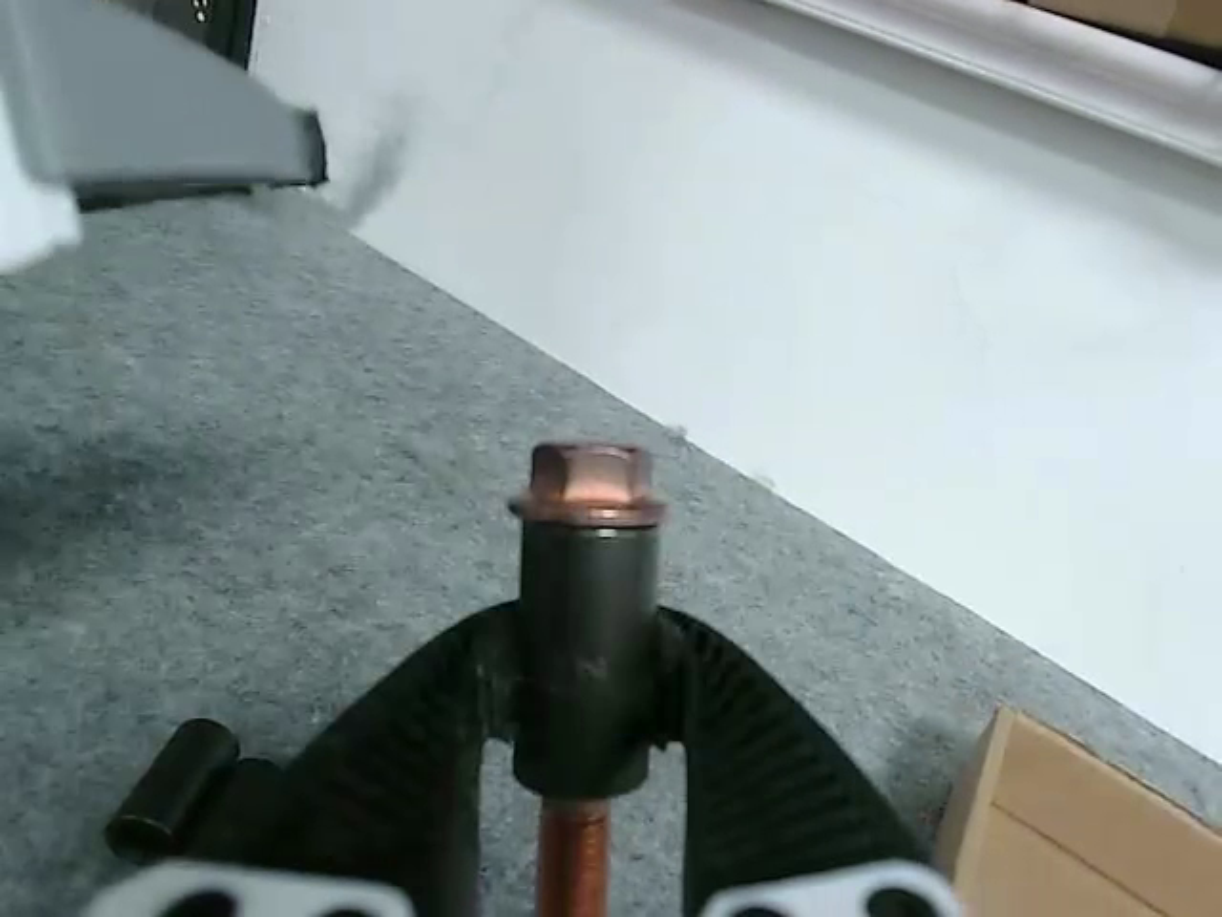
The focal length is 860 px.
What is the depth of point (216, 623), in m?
0.286
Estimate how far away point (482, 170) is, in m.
0.576
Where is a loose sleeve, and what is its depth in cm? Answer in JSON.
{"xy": [172, 810], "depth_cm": 21.5}
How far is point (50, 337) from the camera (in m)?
0.397
